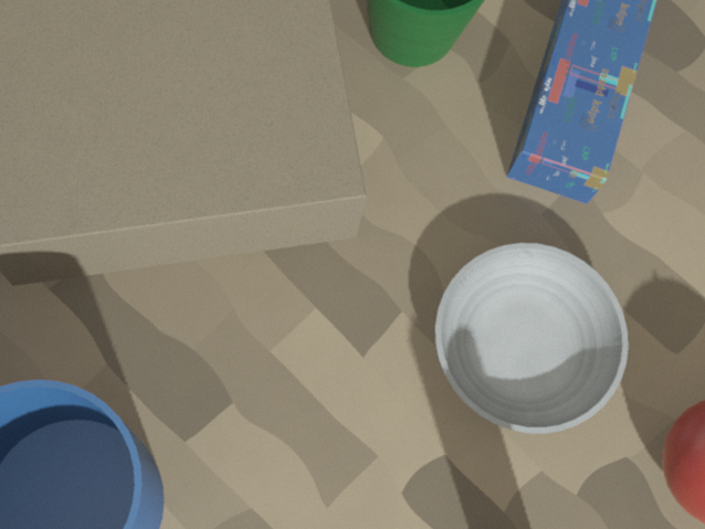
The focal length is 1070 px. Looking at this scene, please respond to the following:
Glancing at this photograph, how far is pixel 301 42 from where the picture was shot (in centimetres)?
55.1

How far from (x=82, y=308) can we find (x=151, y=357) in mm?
46

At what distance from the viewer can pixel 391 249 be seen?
0.593 m

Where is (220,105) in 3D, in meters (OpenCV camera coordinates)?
(-0.066, -0.079, 0.538)

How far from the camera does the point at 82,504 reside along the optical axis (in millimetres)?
538

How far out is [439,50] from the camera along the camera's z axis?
0.604 metres

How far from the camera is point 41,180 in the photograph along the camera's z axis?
0.519 meters

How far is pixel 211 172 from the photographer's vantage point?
527mm

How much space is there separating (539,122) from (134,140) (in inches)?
8.45

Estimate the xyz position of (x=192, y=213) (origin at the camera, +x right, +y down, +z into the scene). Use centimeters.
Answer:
(-7.7, -2.5, 52.0)

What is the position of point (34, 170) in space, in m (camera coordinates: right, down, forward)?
(-0.154, -0.046, 0.521)

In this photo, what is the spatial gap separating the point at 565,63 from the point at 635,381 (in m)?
0.177

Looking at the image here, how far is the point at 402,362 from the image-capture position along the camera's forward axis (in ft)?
1.886

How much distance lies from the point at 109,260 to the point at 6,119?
87mm

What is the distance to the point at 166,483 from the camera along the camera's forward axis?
548 mm

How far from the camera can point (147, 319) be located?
571 mm
